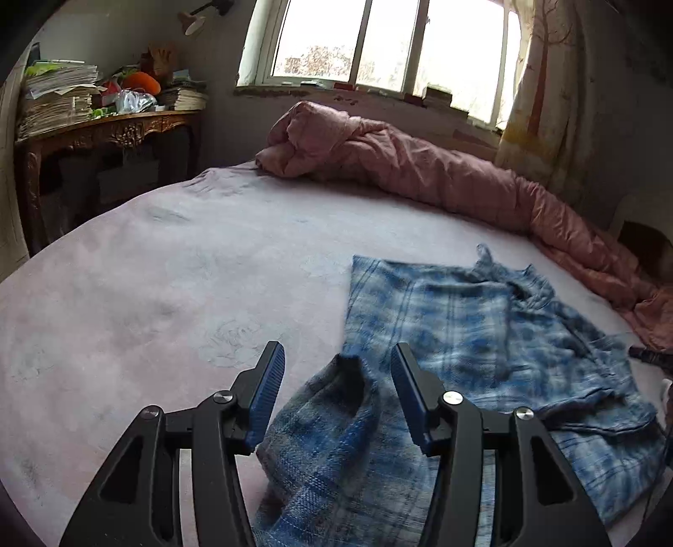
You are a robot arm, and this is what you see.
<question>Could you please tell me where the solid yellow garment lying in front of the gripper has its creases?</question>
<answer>The garment is blue plaid, not solid yellow.</answer>
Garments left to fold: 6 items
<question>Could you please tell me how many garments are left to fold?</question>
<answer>There are 6 items left to fold.</answer>
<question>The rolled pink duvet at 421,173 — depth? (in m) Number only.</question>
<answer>0.683</answer>
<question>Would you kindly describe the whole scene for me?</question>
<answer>This is a bedroom with a large bed under a bright window, and a pink quilt is bunched along the far side of the bed. A blue plaid garment is spread on the bed in front of two dark gripper fingers. A wooden table piled with papers and other items stands in the left corner.</answer>
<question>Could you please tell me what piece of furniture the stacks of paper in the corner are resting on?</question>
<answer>A carved wooden table.</answer>
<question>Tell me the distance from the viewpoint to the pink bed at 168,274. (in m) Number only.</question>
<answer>0.242</answer>
